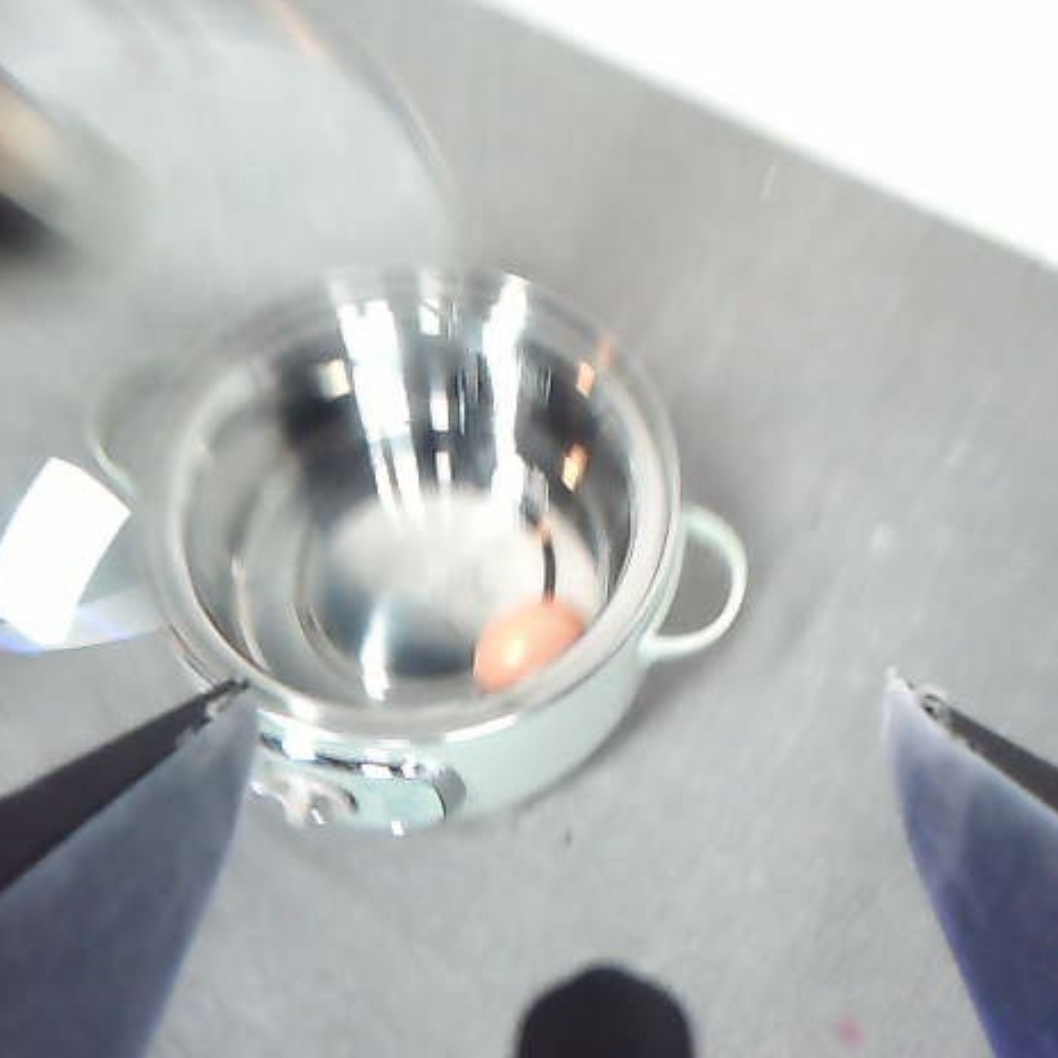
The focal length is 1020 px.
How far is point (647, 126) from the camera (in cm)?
76.1
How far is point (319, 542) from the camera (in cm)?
55.6
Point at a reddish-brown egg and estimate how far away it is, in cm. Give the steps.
Position in the image: (529, 640)
Endpoints: (474, 671), (576, 608)
Size in pixels = √((576 − 474)² + (671 − 608)²) = 120 px
Physical size ≈ 5.6 cm
Distance = focal length × physical size / size in pixels = 1020 × 5.6 / 120 = 47.6 cm
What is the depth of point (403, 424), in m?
0.549
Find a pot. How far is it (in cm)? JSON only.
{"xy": [554, 754], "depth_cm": 46.5}
